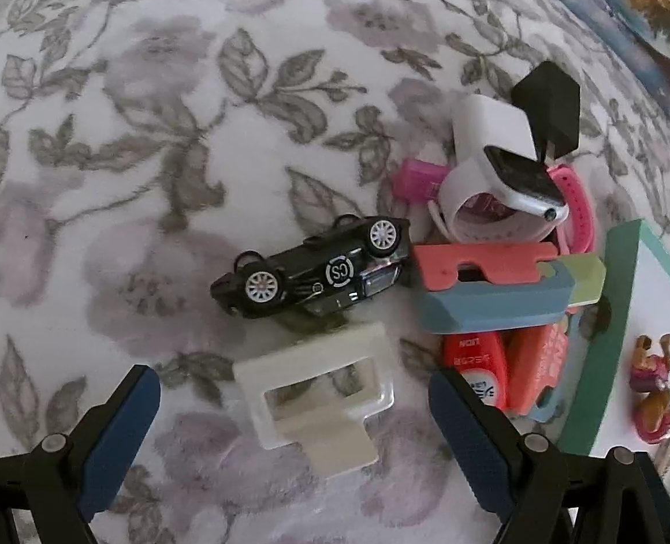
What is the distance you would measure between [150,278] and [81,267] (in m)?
0.034

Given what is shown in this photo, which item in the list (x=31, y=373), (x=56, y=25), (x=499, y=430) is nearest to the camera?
(x=499, y=430)

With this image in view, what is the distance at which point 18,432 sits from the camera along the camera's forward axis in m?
0.102

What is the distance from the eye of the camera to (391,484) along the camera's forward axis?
0.456 feet

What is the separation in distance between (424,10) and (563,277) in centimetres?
19.4

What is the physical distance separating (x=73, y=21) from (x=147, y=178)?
0.147m

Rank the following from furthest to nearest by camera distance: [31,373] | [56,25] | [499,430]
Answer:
1. [56,25]
2. [31,373]
3. [499,430]

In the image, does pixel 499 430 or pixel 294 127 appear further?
pixel 294 127

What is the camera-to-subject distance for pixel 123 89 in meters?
0.139

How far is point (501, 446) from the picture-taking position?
0.072m

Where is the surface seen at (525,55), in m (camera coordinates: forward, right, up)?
(0.206, 0.153, 0.163)

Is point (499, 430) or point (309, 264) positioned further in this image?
point (309, 264)

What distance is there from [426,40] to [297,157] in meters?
0.126

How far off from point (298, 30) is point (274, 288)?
0.151 metres

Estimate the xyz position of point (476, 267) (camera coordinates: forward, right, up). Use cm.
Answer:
(13.4, 5.7, 0.2)

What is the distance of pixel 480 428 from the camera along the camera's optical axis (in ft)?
0.263

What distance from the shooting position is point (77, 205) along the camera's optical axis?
0.127m

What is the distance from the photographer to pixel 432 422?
0.485ft

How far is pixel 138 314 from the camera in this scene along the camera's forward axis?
127 millimetres

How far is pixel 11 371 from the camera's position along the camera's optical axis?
0.107 m

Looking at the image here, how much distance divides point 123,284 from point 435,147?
0.161 m

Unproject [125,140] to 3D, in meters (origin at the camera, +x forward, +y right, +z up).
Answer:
(0.136, -0.096, 0.062)
